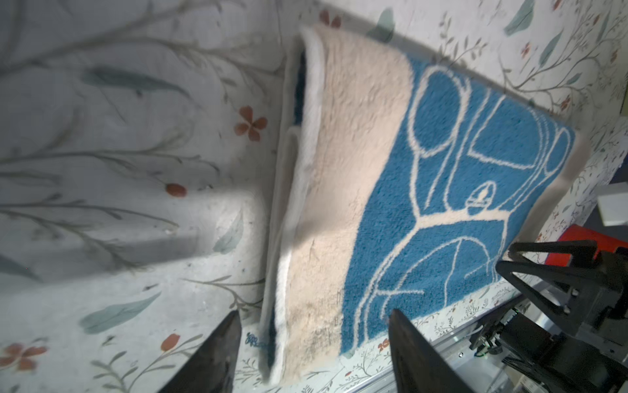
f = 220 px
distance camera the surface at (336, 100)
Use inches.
3.3in
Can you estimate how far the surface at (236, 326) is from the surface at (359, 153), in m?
0.085m
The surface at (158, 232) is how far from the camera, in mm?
99mm
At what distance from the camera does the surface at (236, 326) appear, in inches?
3.5in
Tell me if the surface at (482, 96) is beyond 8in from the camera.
no
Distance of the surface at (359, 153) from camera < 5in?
yes
